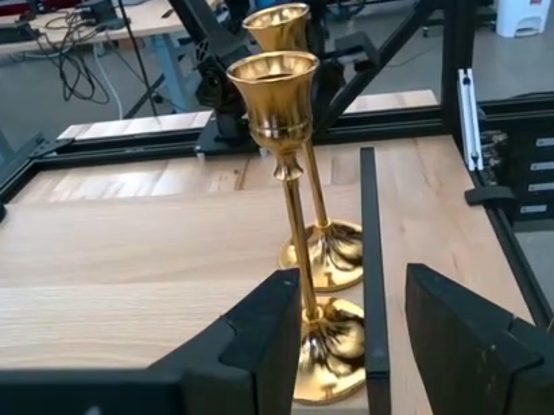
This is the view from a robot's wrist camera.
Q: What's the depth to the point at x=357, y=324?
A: 9.2 inches
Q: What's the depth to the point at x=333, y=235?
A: 11.1 inches
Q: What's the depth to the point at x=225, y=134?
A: 29.3 inches
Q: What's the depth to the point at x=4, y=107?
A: 144.0 inches
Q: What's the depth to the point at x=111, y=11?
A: 83.3 inches
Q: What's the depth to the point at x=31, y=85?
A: 157.3 inches
